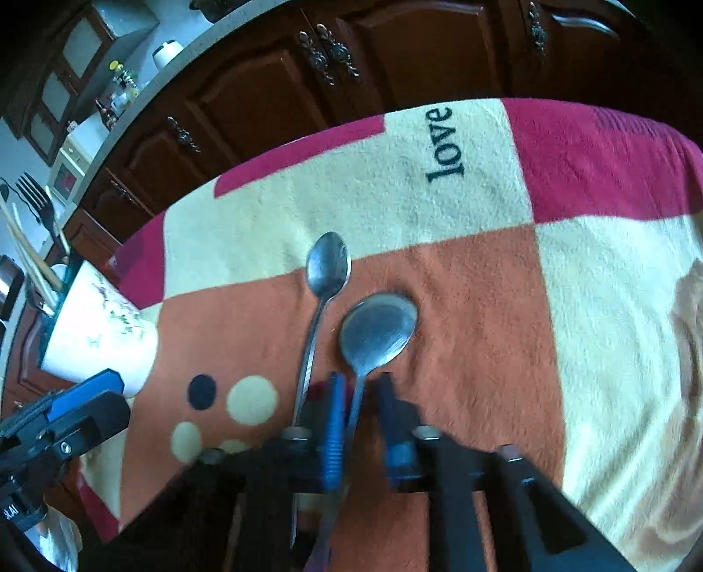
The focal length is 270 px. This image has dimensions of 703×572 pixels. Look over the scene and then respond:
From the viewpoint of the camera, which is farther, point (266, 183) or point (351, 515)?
point (266, 183)

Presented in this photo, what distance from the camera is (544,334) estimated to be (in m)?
0.108

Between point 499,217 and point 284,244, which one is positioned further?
point 284,244

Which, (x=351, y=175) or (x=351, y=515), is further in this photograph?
(x=351, y=175)

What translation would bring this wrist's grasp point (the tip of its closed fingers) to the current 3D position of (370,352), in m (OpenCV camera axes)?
(0.007, -0.017, 0.001)

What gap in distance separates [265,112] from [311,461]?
2.160ft

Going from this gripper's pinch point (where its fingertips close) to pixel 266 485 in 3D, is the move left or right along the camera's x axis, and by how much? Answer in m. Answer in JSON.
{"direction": "left", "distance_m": 0.024}

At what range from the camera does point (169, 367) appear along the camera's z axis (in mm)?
197

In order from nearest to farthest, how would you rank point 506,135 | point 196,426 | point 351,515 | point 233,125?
point 351,515 < point 506,135 < point 196,426 < point 233,125

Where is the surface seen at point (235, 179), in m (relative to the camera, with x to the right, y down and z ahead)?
(-0.104, -0.117, 0.201)

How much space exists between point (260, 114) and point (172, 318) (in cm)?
51.7

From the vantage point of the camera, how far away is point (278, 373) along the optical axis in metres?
0.152

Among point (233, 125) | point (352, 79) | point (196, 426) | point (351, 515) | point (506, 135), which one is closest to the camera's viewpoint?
point (351, 515)

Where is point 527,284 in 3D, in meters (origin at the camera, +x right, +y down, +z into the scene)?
(0.091, -0.015, 0.120)

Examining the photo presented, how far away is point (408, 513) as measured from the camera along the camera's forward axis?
3.66 inches

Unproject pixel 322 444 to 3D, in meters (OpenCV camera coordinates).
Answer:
(-0.010, 0.042, 0.078)

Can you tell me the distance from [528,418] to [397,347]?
7.2 cm

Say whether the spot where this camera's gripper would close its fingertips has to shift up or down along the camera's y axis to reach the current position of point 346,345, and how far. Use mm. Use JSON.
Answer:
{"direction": "up", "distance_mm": 20}

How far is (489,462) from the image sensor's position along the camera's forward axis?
6.8cm

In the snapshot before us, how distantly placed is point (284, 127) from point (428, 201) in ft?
1.781

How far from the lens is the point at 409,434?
3.23 inches

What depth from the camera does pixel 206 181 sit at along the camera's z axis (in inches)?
25.28

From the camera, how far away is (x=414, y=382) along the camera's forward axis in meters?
0.122

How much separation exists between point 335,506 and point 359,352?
7.7 cm

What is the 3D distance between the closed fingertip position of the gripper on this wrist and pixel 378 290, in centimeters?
5.7

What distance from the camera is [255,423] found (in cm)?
14.2
